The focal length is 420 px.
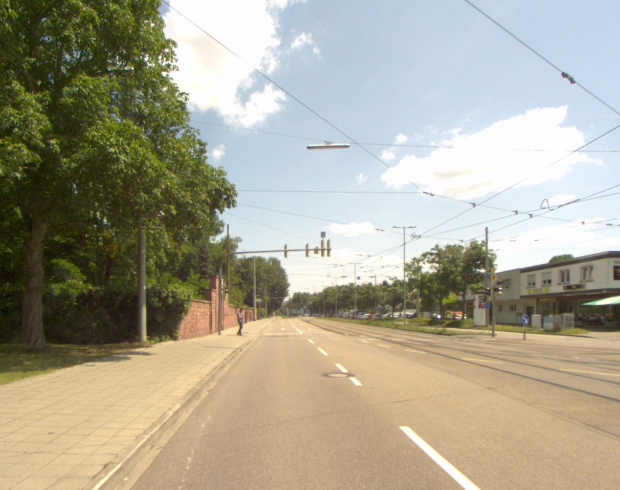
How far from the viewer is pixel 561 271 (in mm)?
46130

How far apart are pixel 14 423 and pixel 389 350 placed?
41.4ft

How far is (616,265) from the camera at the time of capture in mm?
39404

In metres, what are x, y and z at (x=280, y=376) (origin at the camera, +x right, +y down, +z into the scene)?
(-0.78, 3.28, 10.10)

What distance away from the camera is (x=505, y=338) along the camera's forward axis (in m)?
22.8

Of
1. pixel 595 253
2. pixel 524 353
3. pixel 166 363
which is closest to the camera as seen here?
pixel 166 363

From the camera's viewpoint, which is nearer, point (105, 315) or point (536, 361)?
point (536, 361)

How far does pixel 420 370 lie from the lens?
10.6 metres

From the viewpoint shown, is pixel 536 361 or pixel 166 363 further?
pixel 536 361

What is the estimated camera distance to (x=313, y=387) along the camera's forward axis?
813 cm

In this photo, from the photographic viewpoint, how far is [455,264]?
177 feet

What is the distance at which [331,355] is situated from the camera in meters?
13.4

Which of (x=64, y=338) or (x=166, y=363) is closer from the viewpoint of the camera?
(x=166, y=363)

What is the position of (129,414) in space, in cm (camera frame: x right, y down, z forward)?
(-281, 259, 597)

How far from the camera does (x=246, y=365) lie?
1243cm

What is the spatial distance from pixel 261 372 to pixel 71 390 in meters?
4.89

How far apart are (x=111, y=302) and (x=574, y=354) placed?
1788 centimetres

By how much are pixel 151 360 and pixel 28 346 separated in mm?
4114

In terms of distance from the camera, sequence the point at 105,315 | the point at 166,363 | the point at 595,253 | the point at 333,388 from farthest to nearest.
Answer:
the point at 595,253, the point at 105,315, the point at 166,363, the point at 333,388

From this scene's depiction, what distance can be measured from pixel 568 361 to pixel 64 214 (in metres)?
15.5

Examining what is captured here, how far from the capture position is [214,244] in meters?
69.2

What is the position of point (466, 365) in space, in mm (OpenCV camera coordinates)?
(4343, 3400, 11827)

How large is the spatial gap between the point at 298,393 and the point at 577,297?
47.4 metres
